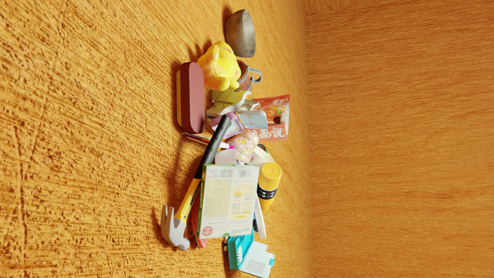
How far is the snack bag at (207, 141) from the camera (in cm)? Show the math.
Opposite edges: (182, 133), (233, 147)
Actual size parallel to the image plane ≈ 13.9 cm
Size in the image = √((233 - 182)² + (147 - 133)²) = 53 px
Focal length ≈ 350 px
Distance = focal length · actual size / size in the image = 350 · 13.9 / 53 = 91.8 cm
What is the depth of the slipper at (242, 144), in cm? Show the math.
Opposite edges: (233, 152), (258, 138)
Actual size parallel to the image plane ≈ 9.3 cm
Size in the image = √((258 - 233)² + (152 - 138)²) = 29 px
Distance = focal length · actual size / size in the image = 350 · 9.3 / 29 = 112.2 cm
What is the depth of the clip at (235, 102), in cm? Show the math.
Opposite edges: (205, 113), (257, 102)
Actual size parallel to the image plane ≈ 15.3 cm
Size in the image = √((257 - 205)² + (113 - 102)²) = 53 px
Distance = focal length · actual size / size in the image = 350 · 15.3 / 53 = 101.0 cm
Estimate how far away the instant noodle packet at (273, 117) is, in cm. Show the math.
Opposite edges: (267, 97), (267, 142)
Actual size parallel to the image plane ≈ 17.1 cm
Size in the image = 142 - 97 = 45 px
Distance = focal length · actual size / size in the image = 350 · 17.1 / 45 = 133.0 cm
